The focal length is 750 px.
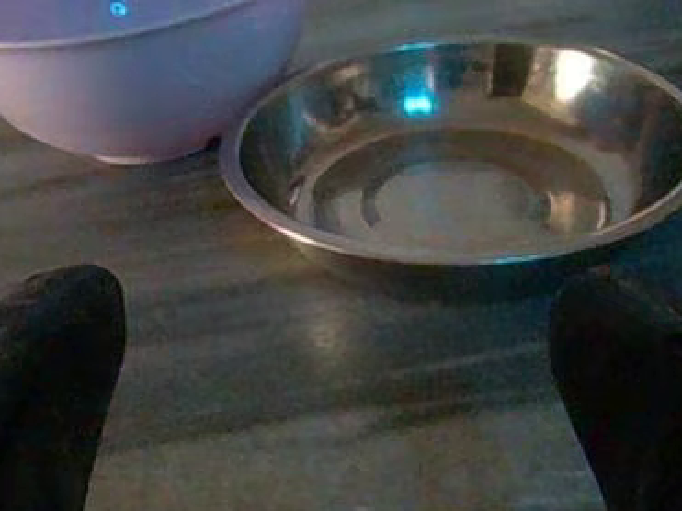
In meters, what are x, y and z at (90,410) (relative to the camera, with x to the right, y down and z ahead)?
(-0.030, 0.019, 0.089)

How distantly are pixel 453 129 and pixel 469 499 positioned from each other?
14.7cm

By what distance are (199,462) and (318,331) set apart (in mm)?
49

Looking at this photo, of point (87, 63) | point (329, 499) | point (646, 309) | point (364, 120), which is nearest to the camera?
point (646, 309)

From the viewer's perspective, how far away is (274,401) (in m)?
0.18

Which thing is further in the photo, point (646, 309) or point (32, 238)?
point (32, 238)

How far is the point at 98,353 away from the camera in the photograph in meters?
0.09

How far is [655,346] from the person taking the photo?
0.08 meters

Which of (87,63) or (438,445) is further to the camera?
(87,63)

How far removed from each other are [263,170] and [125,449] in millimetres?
102

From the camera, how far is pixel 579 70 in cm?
25.4

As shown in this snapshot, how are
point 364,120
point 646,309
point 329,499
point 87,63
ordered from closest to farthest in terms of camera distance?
point 646,309, point 329,499, point 87,63, point 364,120

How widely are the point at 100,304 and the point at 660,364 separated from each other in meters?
0.06

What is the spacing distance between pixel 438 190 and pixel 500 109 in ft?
0.14

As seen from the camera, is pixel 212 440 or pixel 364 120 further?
pixel 364 120

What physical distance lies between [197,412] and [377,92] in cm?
14.0

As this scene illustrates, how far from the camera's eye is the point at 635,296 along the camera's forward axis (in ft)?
0.28

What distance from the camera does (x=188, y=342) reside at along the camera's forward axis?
20.3 centimetres

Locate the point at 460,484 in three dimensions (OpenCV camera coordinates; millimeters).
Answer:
(25, 49, 162)

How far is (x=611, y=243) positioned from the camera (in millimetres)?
176

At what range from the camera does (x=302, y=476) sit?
0.17 metres

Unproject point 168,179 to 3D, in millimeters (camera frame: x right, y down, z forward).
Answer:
(-64, -28, 272)

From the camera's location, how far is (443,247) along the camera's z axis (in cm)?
22.7
